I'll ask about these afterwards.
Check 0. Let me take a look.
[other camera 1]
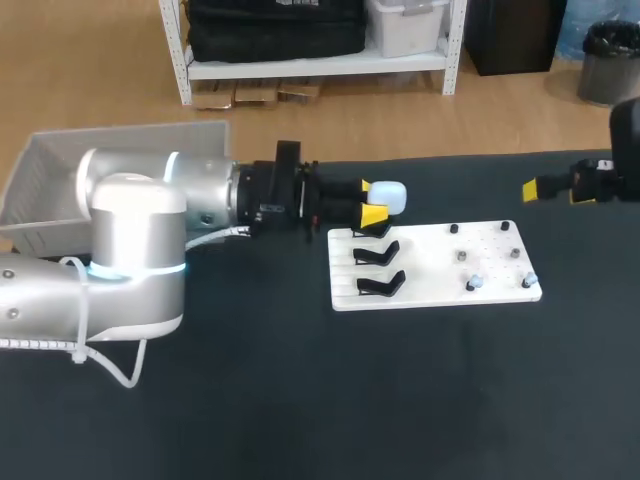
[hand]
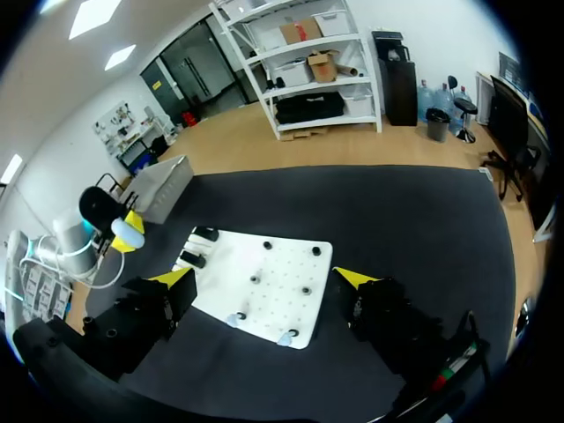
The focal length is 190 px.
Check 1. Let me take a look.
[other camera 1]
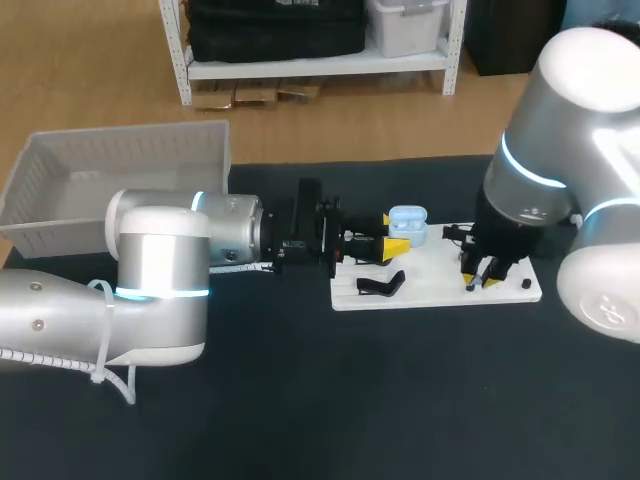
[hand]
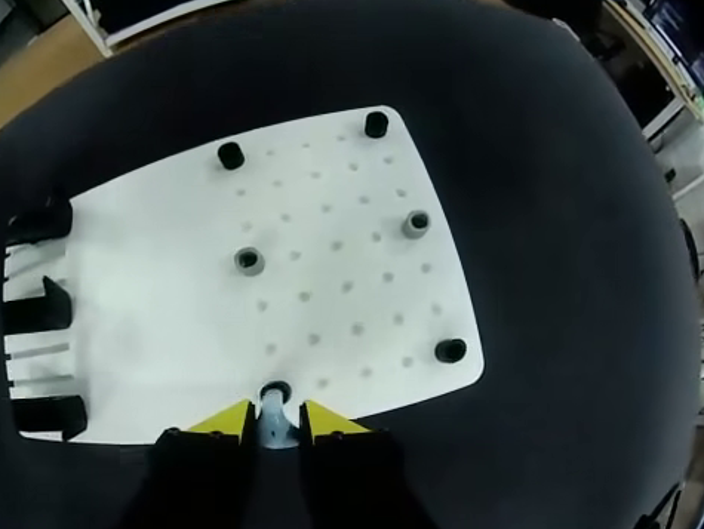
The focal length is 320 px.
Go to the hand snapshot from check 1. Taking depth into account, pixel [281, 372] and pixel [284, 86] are 6.8 in apart.
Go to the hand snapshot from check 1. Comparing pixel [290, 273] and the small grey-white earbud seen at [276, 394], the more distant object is pixel [290, 273].
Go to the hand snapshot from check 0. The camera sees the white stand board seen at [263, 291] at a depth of 10.1 in.
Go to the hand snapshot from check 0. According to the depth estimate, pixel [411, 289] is 6.9 in from the camera.
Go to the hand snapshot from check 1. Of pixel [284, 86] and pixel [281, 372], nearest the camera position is pixel [281, 372].
